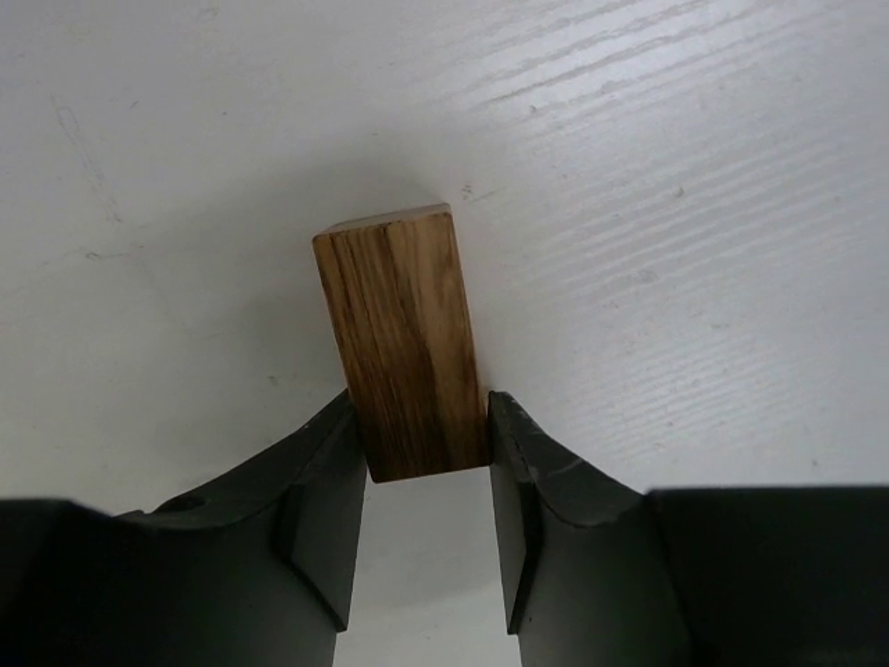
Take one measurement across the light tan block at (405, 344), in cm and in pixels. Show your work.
Actual span ≈ 2.9 cm
Edges: (340, 357), (471, 333)
Apparent span = √((471 − 340)² + (357 − 333)²) = 133 px
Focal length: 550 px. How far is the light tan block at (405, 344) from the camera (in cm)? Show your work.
Depth = focal length × actual span ÷ apparent span = 550 × 2.9 ÷ 133 = 12.0 cm
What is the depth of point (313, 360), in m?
0.150
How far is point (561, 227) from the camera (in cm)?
13.6
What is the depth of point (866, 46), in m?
0.121
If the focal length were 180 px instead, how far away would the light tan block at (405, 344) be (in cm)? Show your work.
Depth = focal length × actual span ÷ apparent span = 180 × 2.9 ÷ 133 = 3.9 cm
